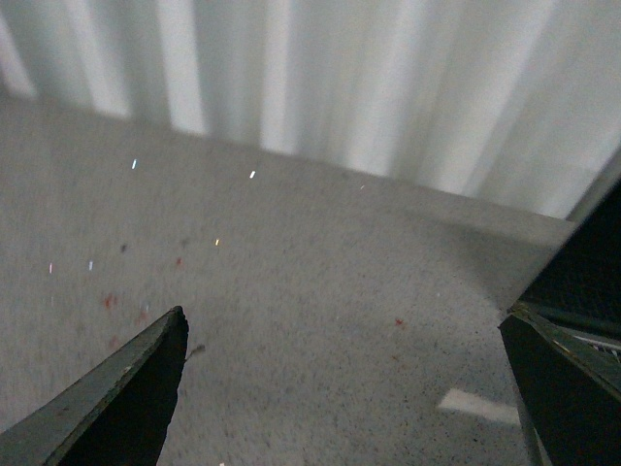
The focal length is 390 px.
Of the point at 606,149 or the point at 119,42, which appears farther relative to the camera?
the point at 119,42

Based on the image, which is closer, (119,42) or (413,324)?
(413,324)

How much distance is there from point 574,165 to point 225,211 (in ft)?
1.624

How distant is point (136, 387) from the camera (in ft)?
0.239

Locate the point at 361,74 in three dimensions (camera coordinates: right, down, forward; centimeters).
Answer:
(7.1, -22.8, 53.6)

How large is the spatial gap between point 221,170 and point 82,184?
0.184 m

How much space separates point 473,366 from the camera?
37.3 centimetres

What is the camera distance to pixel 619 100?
0.484 meters

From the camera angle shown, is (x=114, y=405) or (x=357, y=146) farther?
(x=357, y=146)

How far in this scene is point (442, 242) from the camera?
524 mm

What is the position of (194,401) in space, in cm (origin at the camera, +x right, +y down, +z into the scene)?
(-9.1, 12.8, 30.4)

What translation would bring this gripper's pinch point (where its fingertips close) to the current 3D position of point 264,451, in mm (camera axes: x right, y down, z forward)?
(-42, 136, 182)

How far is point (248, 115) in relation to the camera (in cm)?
62.1

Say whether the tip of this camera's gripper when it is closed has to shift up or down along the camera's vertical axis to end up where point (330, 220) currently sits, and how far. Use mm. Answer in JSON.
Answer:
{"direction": "up", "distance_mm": 45}

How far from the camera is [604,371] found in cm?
7.6

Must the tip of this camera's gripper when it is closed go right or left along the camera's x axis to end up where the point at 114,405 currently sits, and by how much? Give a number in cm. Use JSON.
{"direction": "left", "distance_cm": 4.3}

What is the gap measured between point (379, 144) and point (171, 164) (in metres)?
0.312

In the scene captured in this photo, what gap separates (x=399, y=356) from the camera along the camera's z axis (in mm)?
367

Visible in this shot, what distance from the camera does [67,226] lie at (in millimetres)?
431

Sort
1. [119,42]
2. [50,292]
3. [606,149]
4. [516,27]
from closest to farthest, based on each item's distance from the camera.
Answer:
[50,292] < [516,27] < [606,149] < [119,42]

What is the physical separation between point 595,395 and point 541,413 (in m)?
0.017

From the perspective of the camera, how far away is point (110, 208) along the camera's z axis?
1.536ft

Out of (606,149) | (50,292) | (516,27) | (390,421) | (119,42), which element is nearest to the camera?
(390,421)

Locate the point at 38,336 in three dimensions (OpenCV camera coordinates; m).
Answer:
(-0.231, 0.083, 0.326)

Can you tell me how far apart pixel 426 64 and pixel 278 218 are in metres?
0.283

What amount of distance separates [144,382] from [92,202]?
46.5 centimetres

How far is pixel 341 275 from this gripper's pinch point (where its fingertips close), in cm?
34.1
